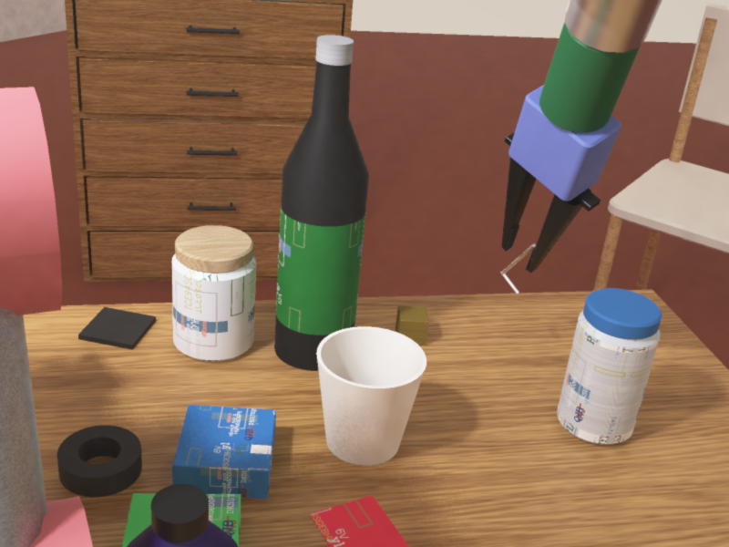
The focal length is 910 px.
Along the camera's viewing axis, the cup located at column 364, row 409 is 706 mm out.
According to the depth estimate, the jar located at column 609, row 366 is 751 mm from the camera.
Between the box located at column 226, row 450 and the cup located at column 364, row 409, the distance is 110 mm.
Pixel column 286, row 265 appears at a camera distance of 819 mm.
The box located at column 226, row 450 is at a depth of 702 mm.
